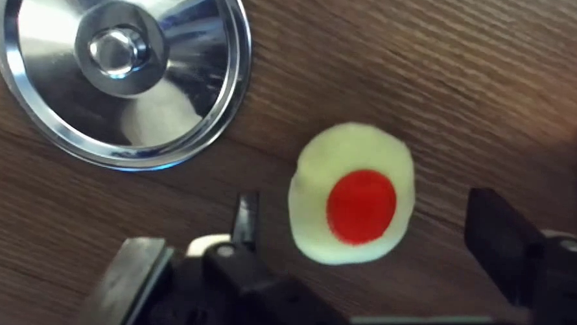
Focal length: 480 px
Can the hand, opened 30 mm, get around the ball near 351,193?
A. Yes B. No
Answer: B
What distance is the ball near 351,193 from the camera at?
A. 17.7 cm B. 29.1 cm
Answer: A
